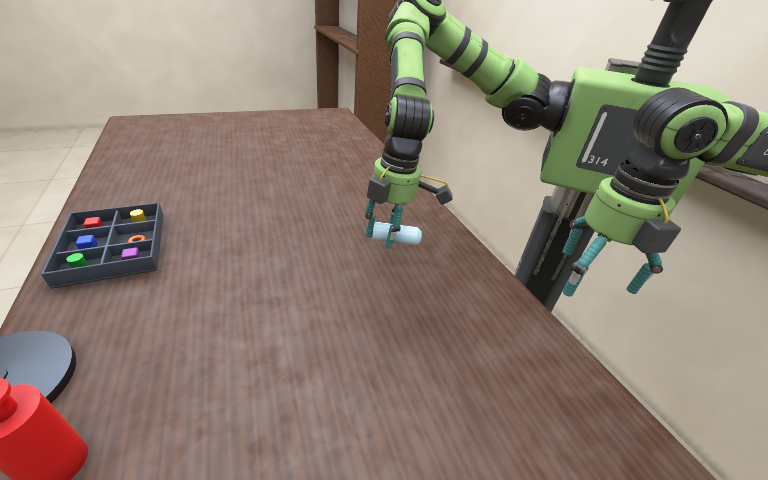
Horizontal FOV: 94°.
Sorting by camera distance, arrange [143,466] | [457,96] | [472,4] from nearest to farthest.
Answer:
[143,466] < [472,4] < [457,96]

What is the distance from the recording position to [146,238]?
2.697 ft

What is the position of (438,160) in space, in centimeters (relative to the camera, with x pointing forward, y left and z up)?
(277.3, -42.4, 61.8)

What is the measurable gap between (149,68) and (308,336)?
12.218 feet

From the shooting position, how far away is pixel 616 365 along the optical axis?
164.9 cm

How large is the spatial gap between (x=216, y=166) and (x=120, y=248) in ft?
1.511

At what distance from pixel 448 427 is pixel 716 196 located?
4.224 ft

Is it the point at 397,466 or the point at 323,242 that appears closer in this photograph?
the point at 397,466

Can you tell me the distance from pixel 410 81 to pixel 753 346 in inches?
57.23

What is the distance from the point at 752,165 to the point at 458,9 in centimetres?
232.5

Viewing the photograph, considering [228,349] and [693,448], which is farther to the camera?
[693,448]

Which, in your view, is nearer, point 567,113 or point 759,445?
point 567,113

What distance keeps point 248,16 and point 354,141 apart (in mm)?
2793

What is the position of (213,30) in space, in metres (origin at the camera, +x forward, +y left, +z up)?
(3.278, 1.567, 1.926)

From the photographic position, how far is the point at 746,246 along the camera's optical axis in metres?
1.148

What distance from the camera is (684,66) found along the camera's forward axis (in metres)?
1.220

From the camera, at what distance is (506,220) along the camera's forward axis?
2.172m

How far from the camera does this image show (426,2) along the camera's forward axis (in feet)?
2.135

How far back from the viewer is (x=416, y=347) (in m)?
0.651

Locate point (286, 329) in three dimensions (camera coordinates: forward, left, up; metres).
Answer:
(0.659, 0.180, -0.165)

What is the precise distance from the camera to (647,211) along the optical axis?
1.337 ft

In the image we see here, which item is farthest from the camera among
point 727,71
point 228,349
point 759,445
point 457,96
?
point 457,96

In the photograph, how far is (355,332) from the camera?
66.6cm
